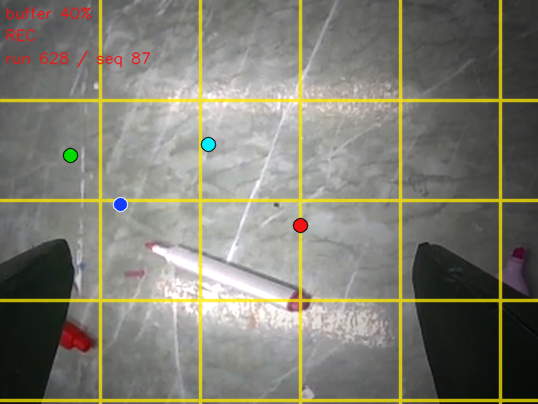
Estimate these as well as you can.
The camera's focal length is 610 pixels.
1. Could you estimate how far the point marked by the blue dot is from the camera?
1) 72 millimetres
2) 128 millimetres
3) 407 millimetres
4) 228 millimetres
3)
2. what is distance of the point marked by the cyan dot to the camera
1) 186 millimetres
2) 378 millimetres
2)
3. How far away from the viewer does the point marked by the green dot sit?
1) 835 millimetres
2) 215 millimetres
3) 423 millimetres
3)
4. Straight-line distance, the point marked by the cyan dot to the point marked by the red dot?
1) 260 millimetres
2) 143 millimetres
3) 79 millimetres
3)
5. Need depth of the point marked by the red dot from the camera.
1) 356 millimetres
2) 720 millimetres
1)
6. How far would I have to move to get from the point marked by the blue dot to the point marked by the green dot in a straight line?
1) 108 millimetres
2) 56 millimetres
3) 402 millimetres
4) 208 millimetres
2)
